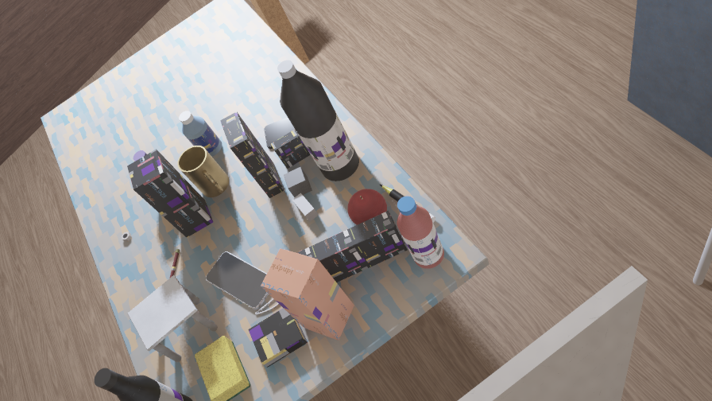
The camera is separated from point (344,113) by 1.4 metres.
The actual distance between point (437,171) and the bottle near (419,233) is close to 1.4 metres.
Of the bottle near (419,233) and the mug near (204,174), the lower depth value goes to the bottle.
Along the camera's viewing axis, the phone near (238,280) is 1.2 metres out.
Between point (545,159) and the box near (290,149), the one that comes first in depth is the box near (290,149).
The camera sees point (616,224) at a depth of 2.0 metres.
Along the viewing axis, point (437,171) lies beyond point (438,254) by 1.3 metres.
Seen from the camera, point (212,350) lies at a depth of 1.1 metres.
